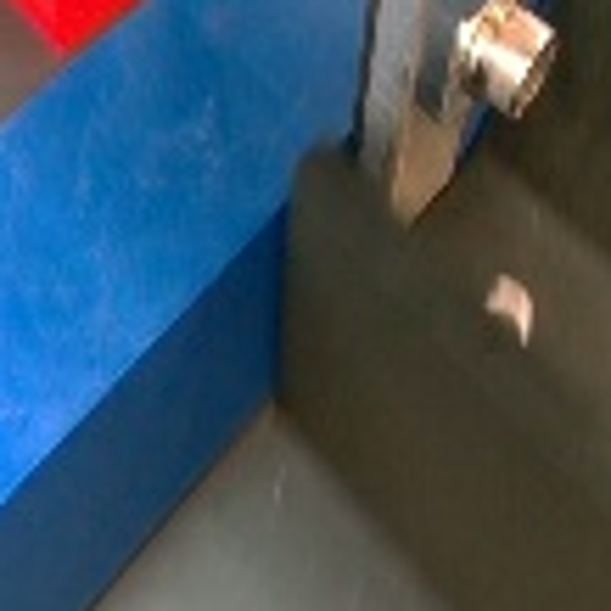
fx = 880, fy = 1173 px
- Judging from the image, how far is the spot at pixel <131, 165> from the spot at pixel <70, 36>?
1) 58 mm
2) 102 mm
- 1
- How far is the spot at pixel <120, 563> from me, looking through this camera?
1) 135 mm
2) 194 mm
- 1
- Checking: how far is the spot at pixel <232, 462> from my camera right now?
1) 226 mm
2) 96 mm
3) 348 mm
4) 148 mm
- 4
- What depth does the camera see the spot at pixel <535, 580> at?
1) 55 mm
2) 115 mm
3) 166 mm
4) 80 mm
- 2
- From the camera's viewpoint, is the spot at pixel <232, 8> closer in than the spot at pixel <70, 36>?
1) No
2) Yes
- 2
- Please determine how far apart the spot at pixel <120, 53> and the spot at pixel <535, 580> are.
1) 92 mm
2) 54 mm
3) 31 mm
- 1
- Quick check: how far is the spot at pixel <232, 462> from the spot at pixel <120, 563>?
- 23 mm
- Estimate the camera's range to the spot at pixel <131, 165>.
1) 139 mm
2) 46 mm
3) 80 mm
- 1
